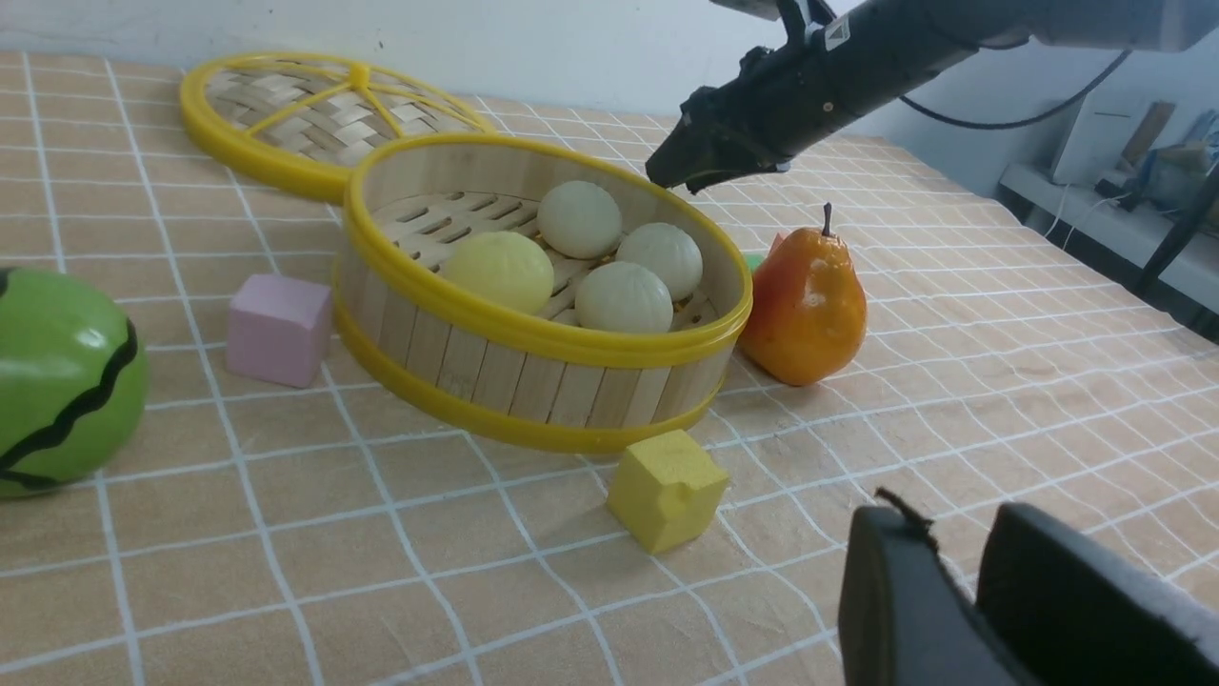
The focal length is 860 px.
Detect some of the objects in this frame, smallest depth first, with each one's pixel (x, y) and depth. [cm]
green watermelon: [74, 367], 27.0 cm
yellow cube: [666, 489], 35.4 cm
pink cube: [279, 328], 36.8 cm
round bamboo steamer basket: [544, 381], 38.3 cm
white ball: [627, 297], 43.0 cm
white ball: [665, 250], 47.8 cm
white ball: [579, 219], 49.7 cm
yellow woven steamer lid: [300, 124], 55.9 cm

